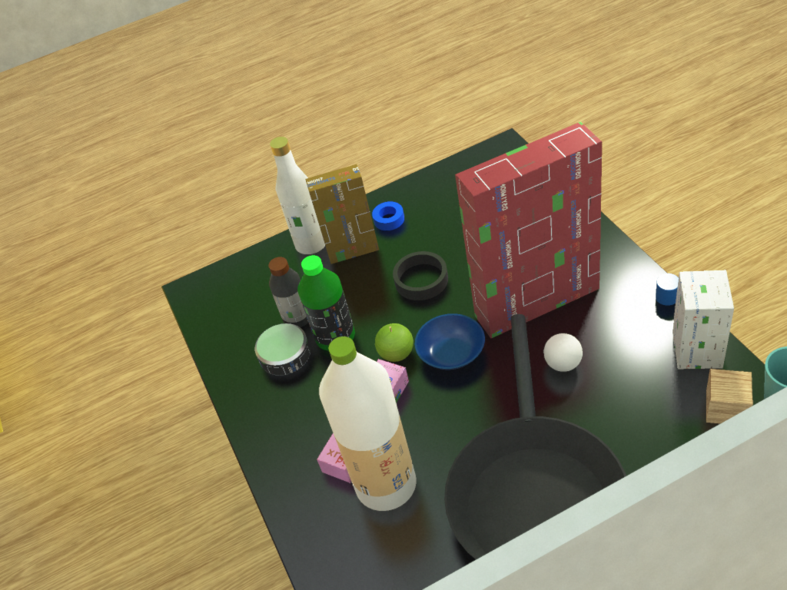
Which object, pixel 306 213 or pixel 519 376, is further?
pixel 306 213

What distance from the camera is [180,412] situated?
2187 millimetres

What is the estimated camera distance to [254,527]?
76.38 inches

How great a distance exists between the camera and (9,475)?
2.14m

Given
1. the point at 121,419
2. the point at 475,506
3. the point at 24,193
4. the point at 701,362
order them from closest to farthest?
the point at 475,506 → the point at 701,362 → the point at 121,419 → the point at 24,193

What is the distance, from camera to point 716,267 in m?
2.22

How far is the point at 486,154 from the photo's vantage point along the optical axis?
5.568 feet

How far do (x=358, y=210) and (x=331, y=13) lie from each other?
2.08m

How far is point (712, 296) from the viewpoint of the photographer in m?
1.21

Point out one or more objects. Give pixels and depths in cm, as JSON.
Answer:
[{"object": "box", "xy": [343, 213], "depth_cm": 149.0}, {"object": "bowl", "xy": [449, 341], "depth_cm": 140.1}]

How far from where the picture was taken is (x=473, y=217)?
1.22 m

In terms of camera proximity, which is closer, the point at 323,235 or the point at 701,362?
the point at 701,362

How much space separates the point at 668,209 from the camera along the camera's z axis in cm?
238.6

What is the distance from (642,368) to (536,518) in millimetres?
294

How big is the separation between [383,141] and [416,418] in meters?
1.61

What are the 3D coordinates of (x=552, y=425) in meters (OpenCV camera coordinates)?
(0.221, 0.181, 1.229)

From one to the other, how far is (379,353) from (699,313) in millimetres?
474

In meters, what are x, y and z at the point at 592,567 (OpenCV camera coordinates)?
(0.143, 0.197, 0.639)
